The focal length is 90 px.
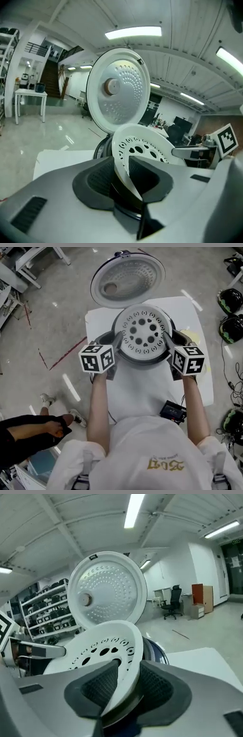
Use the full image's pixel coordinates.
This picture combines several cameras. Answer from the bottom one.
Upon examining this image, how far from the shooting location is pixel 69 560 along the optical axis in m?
2.493

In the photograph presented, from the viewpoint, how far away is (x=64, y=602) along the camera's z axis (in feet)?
7.989

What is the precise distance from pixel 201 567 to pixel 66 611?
4.444m

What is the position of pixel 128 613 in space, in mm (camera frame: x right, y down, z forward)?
(20, -6, 269)

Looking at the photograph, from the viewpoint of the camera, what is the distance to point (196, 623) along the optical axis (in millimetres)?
1878

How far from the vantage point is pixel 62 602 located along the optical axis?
2.461 metres

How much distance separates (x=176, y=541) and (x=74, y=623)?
4396 mm

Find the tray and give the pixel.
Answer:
(101, 646)

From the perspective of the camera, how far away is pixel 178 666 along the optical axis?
0.302m

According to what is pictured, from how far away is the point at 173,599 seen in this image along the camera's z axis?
271.9 cm

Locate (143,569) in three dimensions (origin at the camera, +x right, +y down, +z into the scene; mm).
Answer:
(1263, -2694, 4779)

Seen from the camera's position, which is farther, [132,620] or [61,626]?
[61,626]

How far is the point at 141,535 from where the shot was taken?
2.214 meters

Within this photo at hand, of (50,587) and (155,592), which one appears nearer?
(50,587)

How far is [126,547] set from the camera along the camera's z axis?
260.6 centimetres

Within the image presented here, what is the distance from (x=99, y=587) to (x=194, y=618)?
2.901 metres

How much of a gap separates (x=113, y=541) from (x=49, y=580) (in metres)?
3.318

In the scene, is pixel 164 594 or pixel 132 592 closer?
pixel 132 592
